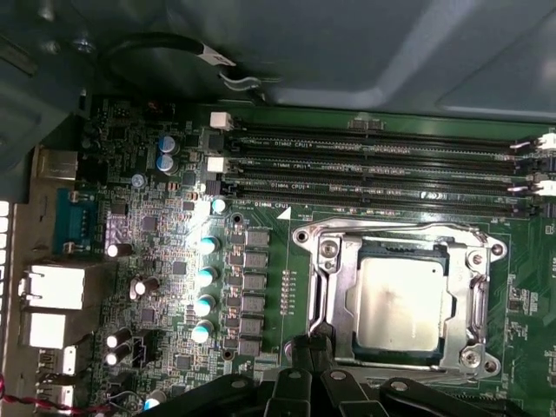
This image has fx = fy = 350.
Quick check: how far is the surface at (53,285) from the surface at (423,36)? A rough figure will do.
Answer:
17 cm
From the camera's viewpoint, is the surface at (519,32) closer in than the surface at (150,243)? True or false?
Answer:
true
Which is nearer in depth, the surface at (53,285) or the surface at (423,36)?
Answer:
the surface at (423,36)
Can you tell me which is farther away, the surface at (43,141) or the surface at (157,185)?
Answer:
the surface at (157,185)
